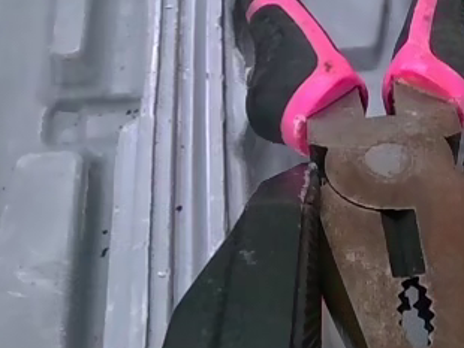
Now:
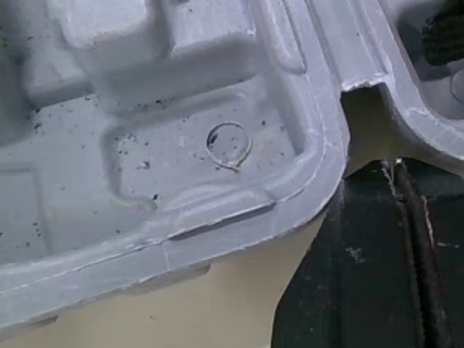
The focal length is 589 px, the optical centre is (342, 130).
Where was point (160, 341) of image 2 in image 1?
out of view
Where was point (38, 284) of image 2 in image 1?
out of view
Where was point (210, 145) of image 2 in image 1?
out of view
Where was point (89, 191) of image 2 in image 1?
out of view
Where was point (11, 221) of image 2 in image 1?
out of view
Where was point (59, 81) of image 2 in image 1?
out of view
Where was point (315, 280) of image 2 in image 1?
on the gripper
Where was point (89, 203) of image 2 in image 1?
out of view
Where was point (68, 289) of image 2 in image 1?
out of view
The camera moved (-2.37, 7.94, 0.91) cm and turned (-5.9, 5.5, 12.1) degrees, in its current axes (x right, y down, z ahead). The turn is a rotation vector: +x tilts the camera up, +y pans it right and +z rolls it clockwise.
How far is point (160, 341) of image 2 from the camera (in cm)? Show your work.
Match in image 1: out of view, so can't triangulate
Depth ≈ 10.0 cm
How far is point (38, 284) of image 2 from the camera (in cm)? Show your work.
Match in image 1: out of view, so can't triangulate
Depth ≈ 7.9 cm
